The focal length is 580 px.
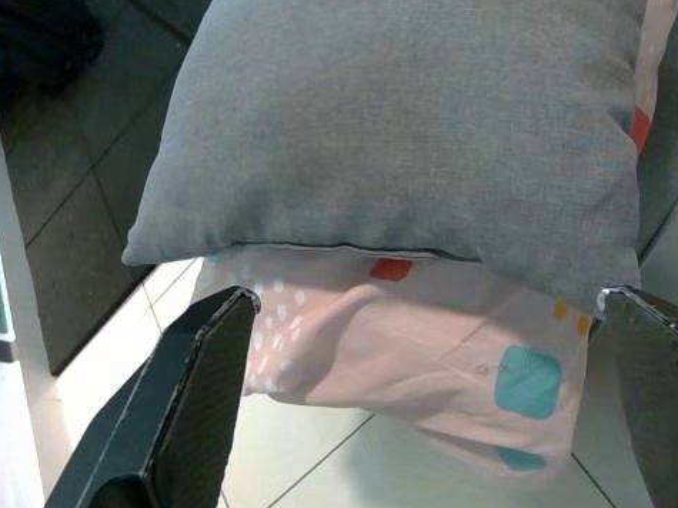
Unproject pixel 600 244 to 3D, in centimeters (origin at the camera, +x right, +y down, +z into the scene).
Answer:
(13.0, -0.5, 27.8)

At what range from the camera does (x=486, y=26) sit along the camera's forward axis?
0.316m

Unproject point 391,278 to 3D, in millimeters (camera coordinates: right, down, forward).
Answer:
(40, 17, 429)

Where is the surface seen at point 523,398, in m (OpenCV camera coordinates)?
(0.131, 0.102, 0.403)

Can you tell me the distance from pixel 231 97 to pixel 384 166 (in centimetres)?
12.5

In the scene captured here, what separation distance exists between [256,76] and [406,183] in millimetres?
133

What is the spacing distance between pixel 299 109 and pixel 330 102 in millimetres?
22

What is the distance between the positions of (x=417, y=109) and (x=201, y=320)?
0.832 ft

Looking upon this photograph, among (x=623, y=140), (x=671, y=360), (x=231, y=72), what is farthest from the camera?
(x=231, y=72)

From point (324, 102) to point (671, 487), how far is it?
0.300 m

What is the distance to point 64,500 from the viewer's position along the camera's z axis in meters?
0.068

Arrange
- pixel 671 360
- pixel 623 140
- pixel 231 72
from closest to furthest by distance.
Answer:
pixel 671 360
pixel 623 140
pixel 231 72

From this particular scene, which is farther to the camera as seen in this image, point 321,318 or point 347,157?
point 321,318

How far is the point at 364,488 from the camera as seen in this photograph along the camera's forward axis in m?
0.924

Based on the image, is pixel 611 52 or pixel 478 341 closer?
pixel 611 52

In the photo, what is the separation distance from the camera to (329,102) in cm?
34.7

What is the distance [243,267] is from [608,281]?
0.277m

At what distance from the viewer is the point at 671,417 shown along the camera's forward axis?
3.28 inches

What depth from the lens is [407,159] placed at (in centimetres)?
32.0

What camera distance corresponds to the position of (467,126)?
0.306m

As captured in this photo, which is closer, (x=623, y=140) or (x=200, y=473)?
(x=200, y=473)

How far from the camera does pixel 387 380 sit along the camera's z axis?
44.3 centimetres

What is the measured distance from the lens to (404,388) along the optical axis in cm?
43.6
